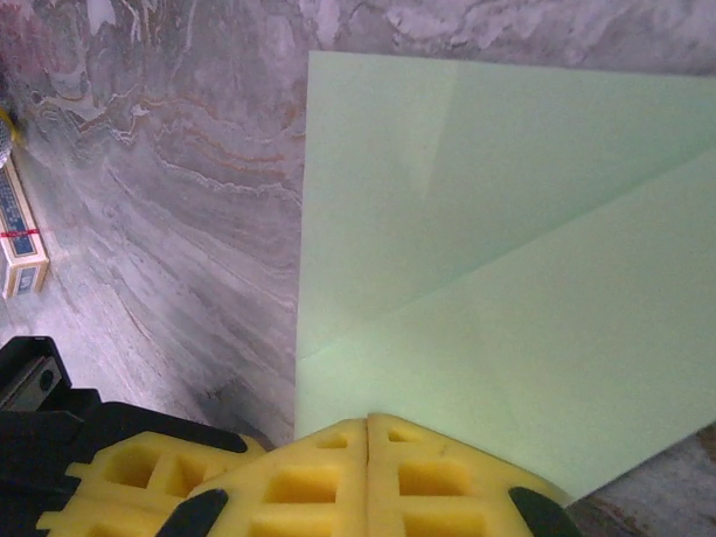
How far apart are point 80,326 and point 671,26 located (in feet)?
0.923

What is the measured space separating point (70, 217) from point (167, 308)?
0.098 m

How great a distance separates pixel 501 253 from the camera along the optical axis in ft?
0.213

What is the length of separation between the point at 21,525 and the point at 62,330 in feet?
0.742

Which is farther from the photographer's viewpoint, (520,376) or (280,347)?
(280,347)

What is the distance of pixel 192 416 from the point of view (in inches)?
6.52

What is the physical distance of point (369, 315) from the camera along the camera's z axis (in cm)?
8.8

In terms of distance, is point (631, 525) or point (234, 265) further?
point (234, 265)

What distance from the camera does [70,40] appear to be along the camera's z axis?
16.3 cm

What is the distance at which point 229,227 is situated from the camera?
0.117 m

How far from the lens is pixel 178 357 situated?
16.1 centimetres

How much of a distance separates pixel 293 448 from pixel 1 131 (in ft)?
0.841

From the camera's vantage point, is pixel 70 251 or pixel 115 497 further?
pixel 70 251

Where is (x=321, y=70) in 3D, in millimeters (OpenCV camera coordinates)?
(-7, -36, 82)

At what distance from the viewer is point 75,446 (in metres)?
0.106

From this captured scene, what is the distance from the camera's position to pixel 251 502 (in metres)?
0.061

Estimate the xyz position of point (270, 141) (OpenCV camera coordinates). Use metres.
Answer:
(-0.019, -0.027, 0.097)

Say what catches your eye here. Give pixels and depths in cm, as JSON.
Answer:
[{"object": "small yellowish card box", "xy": [16, 237], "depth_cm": 25.7}]
